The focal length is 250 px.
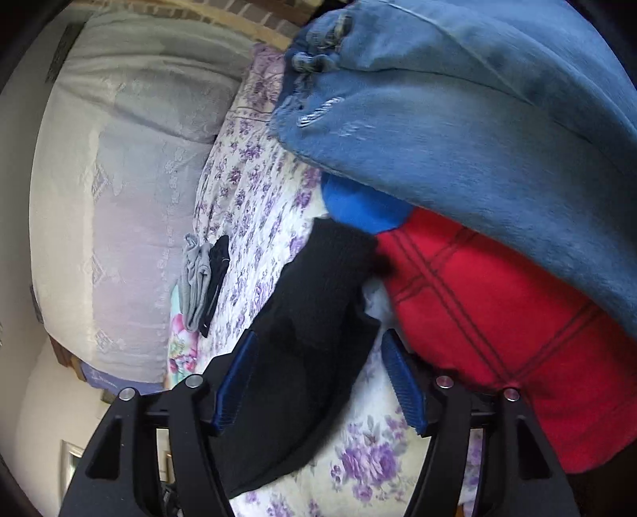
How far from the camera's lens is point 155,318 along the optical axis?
106.0 cm

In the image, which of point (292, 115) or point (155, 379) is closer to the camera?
point (292, 115)

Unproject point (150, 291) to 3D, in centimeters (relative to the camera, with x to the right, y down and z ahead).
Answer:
(-81.4, 9.6, 97.7)

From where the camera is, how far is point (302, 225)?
0.755 feet

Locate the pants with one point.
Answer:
(318,298)

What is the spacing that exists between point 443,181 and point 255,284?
295 mm

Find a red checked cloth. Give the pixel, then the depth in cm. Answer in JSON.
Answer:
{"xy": [497, 318], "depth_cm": 5.7}

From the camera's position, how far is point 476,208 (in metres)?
0.061

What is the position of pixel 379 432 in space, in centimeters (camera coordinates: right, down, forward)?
(2.8, 7.5, 9.5)

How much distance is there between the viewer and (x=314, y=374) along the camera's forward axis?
0.122 meters

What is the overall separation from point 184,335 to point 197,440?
0.878 metres

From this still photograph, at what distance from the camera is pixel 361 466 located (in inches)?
3.72

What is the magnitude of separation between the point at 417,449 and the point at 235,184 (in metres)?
0.777

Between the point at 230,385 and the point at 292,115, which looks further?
the point at 292,115

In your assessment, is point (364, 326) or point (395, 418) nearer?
point (395, 418)

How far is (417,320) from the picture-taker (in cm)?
8.4

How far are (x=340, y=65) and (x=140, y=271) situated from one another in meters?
1.130

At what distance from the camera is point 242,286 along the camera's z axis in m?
0.423

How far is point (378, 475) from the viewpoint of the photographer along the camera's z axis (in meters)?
0.084
